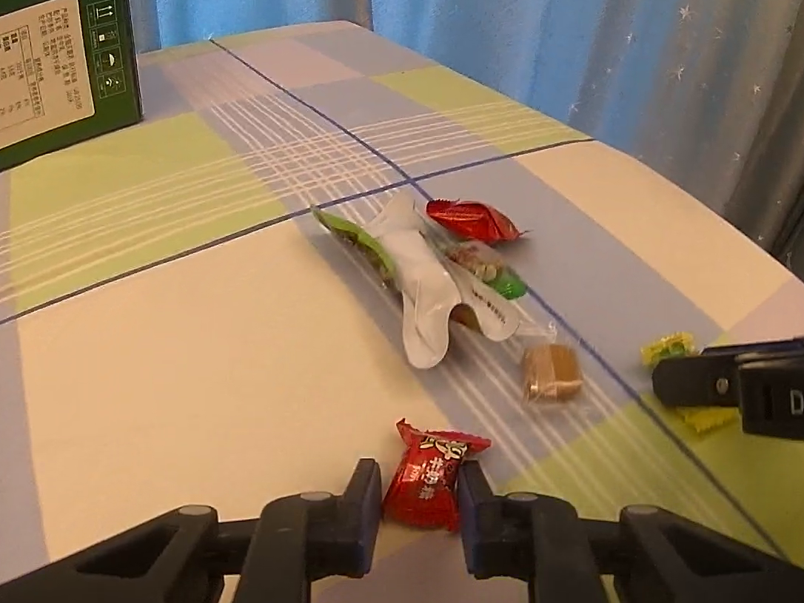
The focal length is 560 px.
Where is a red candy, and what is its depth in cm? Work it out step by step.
Location: (421, 499)
Opposite edges: (422, 527), (444, 432)
Size in the image = √((444 - 422)² + (527 - 432)²) = 98 px
Actual size ≈ 2.9 cm
Depth = focal length · actual size / size in the image = 560 · 2.9 / 98 = 16.6 cm
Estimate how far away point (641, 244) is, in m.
0.289
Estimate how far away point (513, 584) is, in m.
0.154
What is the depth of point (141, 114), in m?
0.348
